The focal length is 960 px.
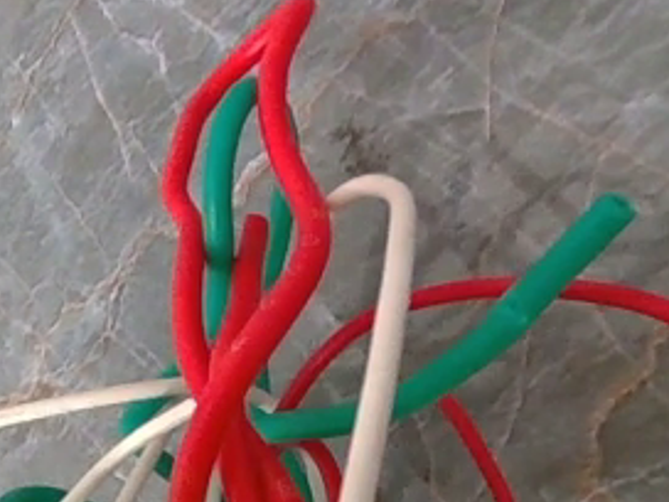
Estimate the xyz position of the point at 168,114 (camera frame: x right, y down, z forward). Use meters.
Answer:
(-0.024, -0.020, 0.139)

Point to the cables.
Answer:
(284, 252)

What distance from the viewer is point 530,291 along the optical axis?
0.095 meters

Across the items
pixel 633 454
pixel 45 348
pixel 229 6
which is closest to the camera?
pixel 633 454

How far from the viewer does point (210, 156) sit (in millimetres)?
110

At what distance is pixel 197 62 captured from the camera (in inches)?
5.34

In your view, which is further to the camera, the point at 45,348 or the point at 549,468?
the point at 45,348

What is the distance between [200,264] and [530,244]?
0.039 meters

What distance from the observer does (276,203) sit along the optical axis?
12.3 cm

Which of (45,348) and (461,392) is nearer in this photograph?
(461,392)

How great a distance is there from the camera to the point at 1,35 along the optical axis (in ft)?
0.502

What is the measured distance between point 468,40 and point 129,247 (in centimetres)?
6.0

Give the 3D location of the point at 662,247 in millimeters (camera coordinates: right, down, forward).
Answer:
(37, 0, 108)

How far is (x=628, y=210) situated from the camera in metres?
0.098

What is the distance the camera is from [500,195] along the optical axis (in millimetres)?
116

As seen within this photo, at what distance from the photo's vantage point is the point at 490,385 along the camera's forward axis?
119 mm
